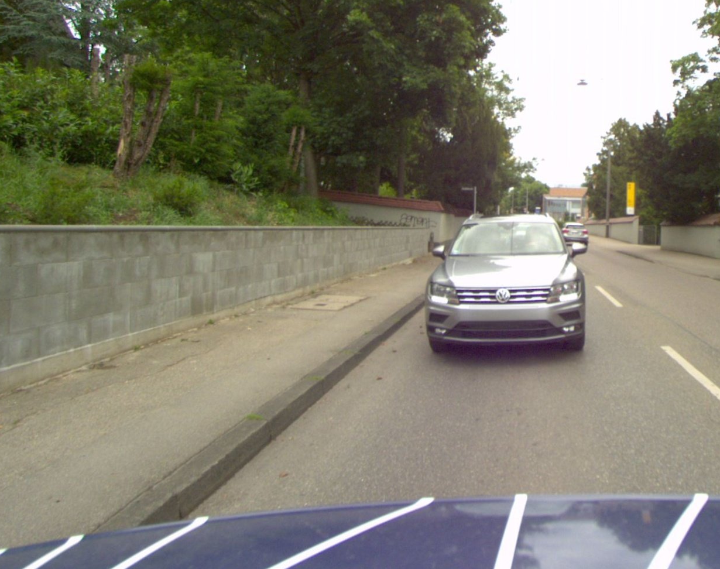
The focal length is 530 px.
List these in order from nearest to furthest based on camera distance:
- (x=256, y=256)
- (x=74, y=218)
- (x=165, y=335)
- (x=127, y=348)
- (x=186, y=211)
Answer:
(x=127, y=348) < (x=165, y=335) < (x=74, y=218) < (x=256, y=256) < (x=186, y=211)

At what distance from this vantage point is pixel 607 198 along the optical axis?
55383 mm

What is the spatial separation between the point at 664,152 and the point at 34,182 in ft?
82.3

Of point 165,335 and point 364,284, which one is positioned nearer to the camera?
point 165,335

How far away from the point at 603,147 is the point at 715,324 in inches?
2200

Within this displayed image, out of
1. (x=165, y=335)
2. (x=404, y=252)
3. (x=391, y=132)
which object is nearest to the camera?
(x=165, y=335)

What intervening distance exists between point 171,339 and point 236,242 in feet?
5.46

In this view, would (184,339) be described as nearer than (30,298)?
No

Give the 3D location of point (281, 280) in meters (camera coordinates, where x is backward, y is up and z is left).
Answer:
(-9.43, 0.09, 1.11)

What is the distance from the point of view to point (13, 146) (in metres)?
10.2

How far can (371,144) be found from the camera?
1952 centimetres

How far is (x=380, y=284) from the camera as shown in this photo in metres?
13.0

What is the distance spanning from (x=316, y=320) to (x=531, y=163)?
3205cm

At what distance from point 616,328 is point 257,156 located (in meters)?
9.89

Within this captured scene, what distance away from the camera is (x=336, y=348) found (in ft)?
22.8

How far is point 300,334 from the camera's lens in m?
7.70

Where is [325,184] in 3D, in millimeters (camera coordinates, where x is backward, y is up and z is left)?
(-24880, 4474, 1236)

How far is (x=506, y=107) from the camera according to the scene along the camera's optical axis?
114ft

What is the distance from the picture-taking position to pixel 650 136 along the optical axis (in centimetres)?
2394

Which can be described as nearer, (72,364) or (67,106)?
(72,364)

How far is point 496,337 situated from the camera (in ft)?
17.6

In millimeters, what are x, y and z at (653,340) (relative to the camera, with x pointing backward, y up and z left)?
(-6359, -801, -3826)

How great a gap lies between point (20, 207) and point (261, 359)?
353cm
